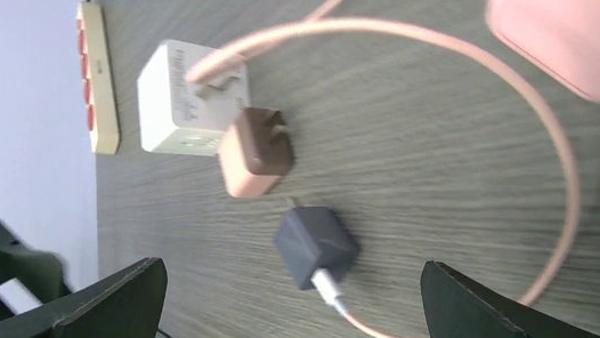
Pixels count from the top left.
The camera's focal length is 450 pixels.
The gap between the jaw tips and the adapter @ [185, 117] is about 6.8 inches.
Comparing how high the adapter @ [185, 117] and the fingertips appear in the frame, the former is higher.
